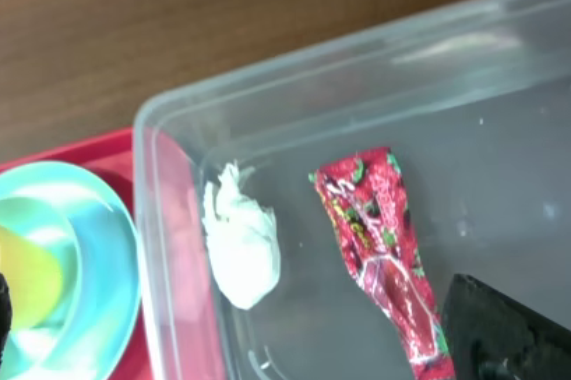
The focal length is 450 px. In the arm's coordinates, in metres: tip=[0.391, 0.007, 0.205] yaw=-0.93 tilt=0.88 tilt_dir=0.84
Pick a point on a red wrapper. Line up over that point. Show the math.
Red wrapper: pixel (387, 256)
Spot straight below the gripper: (306, 322)
Gap right in the picture ≈ 0.053 m
Gap up in the picture ≈ 0.037 m
Picture right, in the arm's axes = (cos(yaw), sin(yaw)) = (cos(-0.93), sin(-0.93)) = (0.598, -0.802)
Picture up, in the arm's axes = (-sin(yaw), cos(yaw)) = (0.802, 0.598)
Move = gap right × picture right + gap up × picture up = 0.053 × (0.598, -0.802) + 0.037 × (0.802, 0.598) = (0.061, -0.020) m
Goal = tip + move = (0.391, 0.007) + (0.061, -0.020) = (0.452, -0.013) m
Distance to move = √(0.061² + (-0.020)²) = 0.064 m
Lined up before moving (within 0.02 m)? 0.064 ≥ 0.02, so no
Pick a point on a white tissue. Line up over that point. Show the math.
White tissue: pixel (242, 245)
Spot straight below the gripper: (306, 322)
Gap right in the picture ≈ -0.034 m
Gap up in the picture ≈ 0.044 m
Picture right, in the arm's axes = (cos(yaw), sin(yaw)) = (cos(-0.93), sin(-0.93)) = (0.598, -0.802)
Picture up, in the arm's axes = (-sin(yaw), cos(yaw)) = (0.802, 0.598)
Move = gap right × picture right + gap up × picture up = -0.034 × (0.598, -0.802) + 0.044 × (0.802, 0.598) = (0.015, 0.054) m
Goal = tip + move = (0.391, 0.007) + (0.015, 0.054) = (0.406, 0.061) m
Distance to move = √(0.015² + 0.054²) = 0.056 m
Lined up before moving (within 0.02 m)? 0.056 ≥ 0.02, so no
